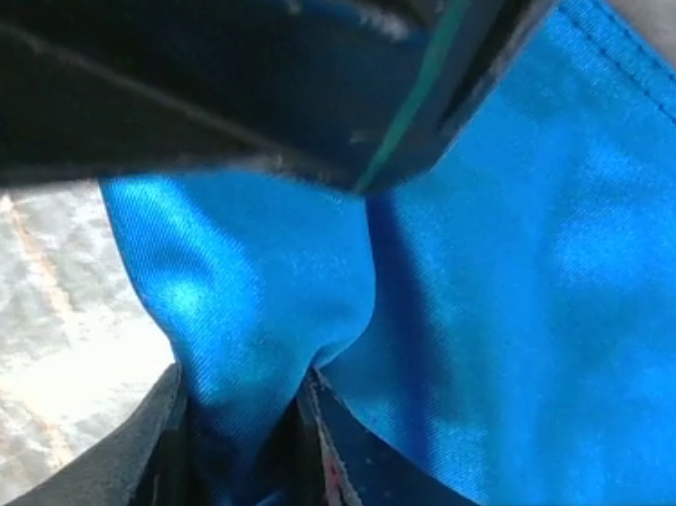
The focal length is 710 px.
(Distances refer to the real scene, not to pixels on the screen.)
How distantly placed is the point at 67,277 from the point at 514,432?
0.335 ft

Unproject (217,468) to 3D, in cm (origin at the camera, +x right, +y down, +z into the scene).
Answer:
(-2.1, 3.8, 12.1)

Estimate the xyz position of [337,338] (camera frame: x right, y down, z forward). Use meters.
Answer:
(0.000, 0.016, 0.134)

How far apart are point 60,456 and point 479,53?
13.8 centimetres

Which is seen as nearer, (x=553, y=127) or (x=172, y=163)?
(x=172, y=163)

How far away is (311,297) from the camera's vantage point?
128 millimetres

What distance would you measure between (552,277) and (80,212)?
99mm

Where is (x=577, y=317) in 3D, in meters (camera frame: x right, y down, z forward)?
(0.049, 0.013, 0.151)

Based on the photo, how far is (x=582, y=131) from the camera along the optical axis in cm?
14.3

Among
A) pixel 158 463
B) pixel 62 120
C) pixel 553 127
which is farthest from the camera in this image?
pixel 553 127

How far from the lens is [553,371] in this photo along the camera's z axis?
0.15 m

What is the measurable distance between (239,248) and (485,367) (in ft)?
0.20

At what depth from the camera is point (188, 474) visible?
0.408 feet

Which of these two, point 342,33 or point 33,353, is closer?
point 342,33

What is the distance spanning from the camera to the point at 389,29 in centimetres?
6.0

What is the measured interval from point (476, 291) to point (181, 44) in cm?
10.5

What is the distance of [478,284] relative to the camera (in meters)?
0.15

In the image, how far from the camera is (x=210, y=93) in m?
0.06

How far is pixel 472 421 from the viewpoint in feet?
0.50

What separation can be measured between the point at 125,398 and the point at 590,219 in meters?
0.11

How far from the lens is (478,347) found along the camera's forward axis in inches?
5.89

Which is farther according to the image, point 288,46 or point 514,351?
point 514,351

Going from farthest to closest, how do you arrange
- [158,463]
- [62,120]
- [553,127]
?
[553,127] → [158,463] → [62,120]
